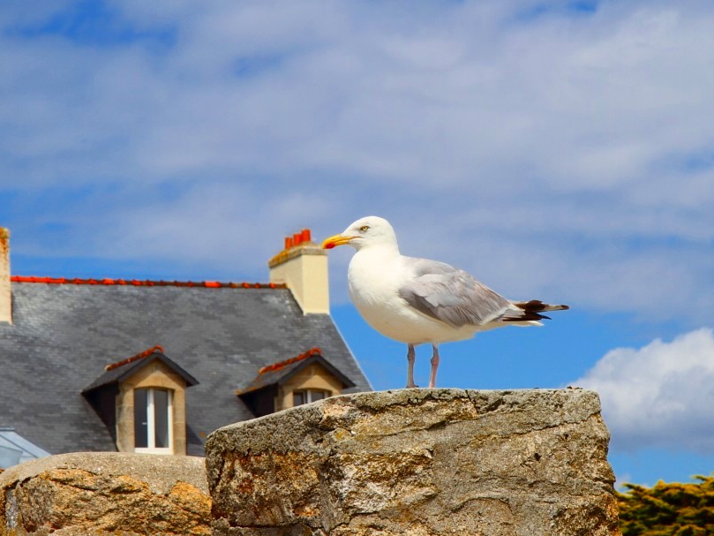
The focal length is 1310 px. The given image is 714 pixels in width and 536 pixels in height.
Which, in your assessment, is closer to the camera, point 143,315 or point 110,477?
point 110,477

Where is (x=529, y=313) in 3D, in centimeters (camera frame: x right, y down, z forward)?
(91, 24, 687)

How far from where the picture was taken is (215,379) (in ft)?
91.4

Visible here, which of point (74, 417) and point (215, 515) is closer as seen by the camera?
point (215, 515)

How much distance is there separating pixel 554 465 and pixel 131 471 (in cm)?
319

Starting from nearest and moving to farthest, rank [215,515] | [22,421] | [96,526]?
[215,515]
[96,526]
[22,421]

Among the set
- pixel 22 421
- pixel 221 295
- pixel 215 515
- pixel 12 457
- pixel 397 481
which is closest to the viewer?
pixel 397 481

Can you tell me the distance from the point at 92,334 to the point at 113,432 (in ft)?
10.2

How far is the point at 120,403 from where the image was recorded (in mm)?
25510

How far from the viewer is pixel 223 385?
27723mm

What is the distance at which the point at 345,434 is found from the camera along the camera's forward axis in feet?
18.2

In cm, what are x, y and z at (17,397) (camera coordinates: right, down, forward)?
(-664, 254, 2569)

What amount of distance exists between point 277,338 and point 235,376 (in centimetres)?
171

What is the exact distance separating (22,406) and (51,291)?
14.1 feet

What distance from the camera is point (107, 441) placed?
25.6 meters

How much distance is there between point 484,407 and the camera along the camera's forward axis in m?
5.75

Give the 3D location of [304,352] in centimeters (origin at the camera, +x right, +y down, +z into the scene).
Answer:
(-112, 183, 2826)

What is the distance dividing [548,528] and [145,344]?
23082mm

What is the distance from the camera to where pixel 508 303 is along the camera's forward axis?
22.3 feet

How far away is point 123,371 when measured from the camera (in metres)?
25.4

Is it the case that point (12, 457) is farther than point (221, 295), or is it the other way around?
point (221, 295)

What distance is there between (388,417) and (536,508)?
78 cm

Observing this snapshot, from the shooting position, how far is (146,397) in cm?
2616
